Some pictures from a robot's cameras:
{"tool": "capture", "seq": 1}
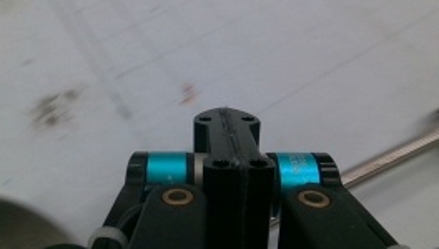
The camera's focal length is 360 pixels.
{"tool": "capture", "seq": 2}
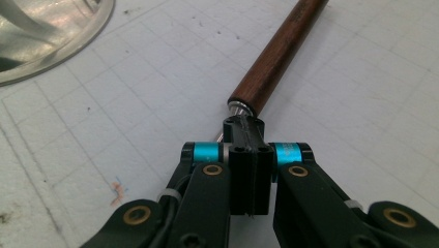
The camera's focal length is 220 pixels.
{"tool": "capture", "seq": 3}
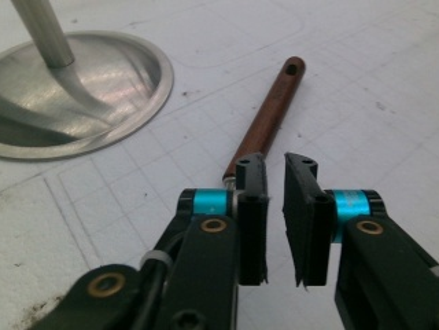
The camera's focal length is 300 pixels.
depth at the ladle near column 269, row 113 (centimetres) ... 18.7
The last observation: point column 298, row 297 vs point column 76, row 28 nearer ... point column 298, row 297
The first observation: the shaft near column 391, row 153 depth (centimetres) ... 13.8
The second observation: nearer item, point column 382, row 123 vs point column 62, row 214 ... point column 62, row 214
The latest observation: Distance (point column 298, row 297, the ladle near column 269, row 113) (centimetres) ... 10.9
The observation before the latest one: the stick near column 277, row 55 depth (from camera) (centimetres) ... 11.6
